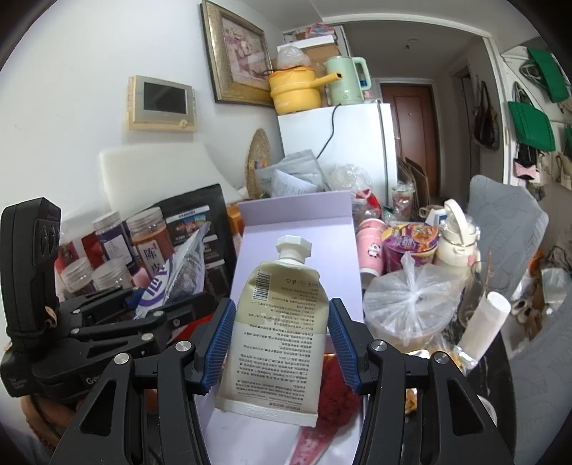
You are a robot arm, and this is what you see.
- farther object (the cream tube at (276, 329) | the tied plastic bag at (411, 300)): The tied plastic bag.
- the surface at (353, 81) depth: 72.4 centimeters.
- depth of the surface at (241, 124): 78.5 centimeters.
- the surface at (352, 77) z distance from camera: 71.4 centimeters.
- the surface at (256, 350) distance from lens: 9.8 centimeters.
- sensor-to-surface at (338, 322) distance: 9.6 centimeters.
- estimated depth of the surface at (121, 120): 35.0 centimeters.
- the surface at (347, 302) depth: 31.9 centimeters.
